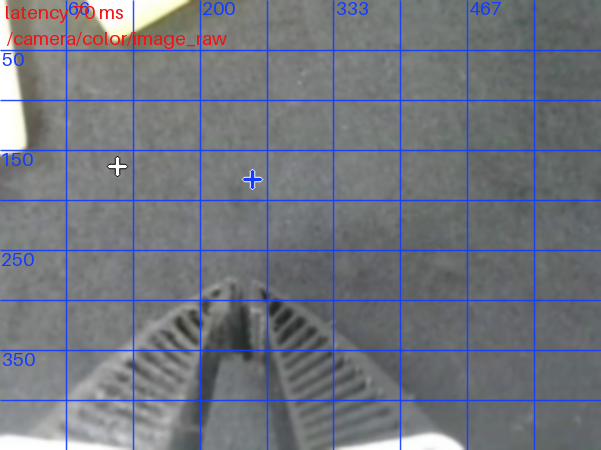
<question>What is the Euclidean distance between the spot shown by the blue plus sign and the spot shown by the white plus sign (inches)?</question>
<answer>1.4 inches.</answer>
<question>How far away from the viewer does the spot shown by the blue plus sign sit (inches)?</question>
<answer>5.4 inches.</answer>
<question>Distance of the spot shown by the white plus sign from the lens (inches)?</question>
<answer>5.3 inches.</answer>
